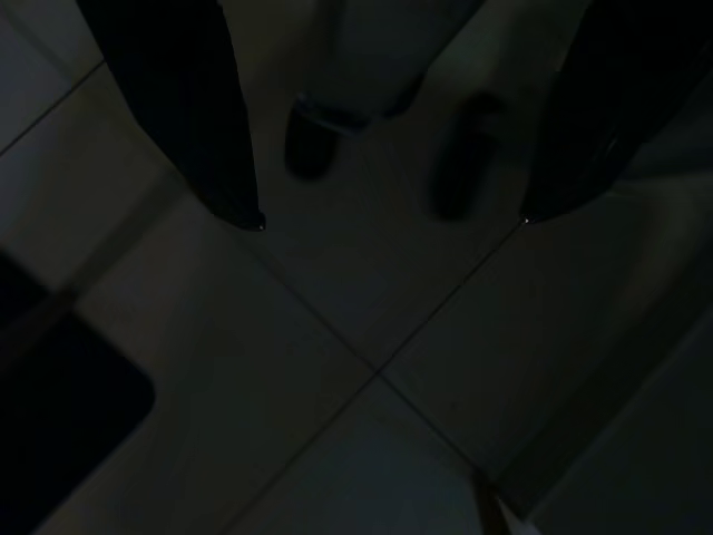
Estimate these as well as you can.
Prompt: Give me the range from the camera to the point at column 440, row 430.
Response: Approximately 64.9 cm.

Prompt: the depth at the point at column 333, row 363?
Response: Looks like 65.3 cm.

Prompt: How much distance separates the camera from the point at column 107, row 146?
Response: I'd estimate 64.4 cm.

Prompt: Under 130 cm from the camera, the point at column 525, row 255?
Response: yep

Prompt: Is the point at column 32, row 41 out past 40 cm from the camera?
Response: yep

